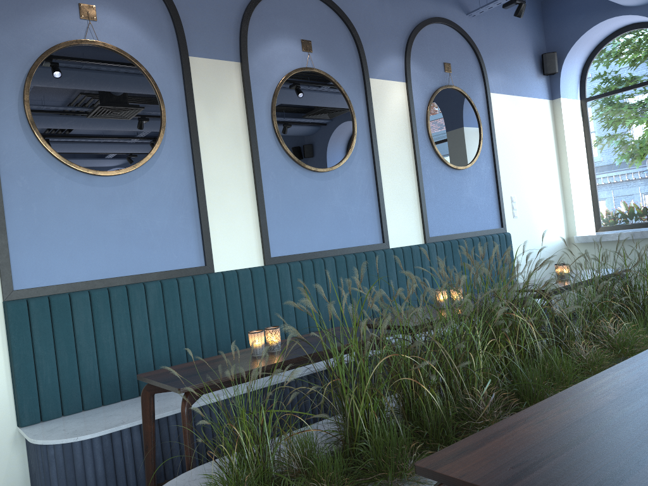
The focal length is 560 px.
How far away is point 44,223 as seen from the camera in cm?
329

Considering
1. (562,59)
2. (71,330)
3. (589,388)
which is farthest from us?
(562,59)

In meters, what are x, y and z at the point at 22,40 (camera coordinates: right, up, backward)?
(-1.77, 1.19, -3.29)

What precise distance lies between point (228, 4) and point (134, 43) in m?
0.85

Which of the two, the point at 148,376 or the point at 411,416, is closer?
the point at 411,416

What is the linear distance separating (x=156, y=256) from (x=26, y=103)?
1179mm

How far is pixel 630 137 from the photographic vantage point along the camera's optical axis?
6.69m

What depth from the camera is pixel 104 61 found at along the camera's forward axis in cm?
356

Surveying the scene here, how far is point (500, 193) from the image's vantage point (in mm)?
6048

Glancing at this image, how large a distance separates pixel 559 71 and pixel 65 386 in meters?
6.31

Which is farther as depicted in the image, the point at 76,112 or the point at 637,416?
the point at 76,112

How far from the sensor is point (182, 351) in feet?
12.0

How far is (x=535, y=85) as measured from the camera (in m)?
6.67

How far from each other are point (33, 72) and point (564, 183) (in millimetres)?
5866

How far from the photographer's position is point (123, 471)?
2.91 meters

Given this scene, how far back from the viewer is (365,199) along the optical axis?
4.87 m

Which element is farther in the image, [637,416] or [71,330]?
[71,330]

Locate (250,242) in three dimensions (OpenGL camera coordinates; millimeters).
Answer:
(-543, 7, -4136)

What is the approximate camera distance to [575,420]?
4.54ft

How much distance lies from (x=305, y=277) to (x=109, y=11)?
2.26 meters

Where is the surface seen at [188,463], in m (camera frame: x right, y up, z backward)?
(-0.54, -0.88, -2.23)

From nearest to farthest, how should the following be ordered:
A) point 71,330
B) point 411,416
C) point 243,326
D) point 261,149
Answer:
point 411,416 → point 71,330 → point 243,326 → point 261,149

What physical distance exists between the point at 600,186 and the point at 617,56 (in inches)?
61.4
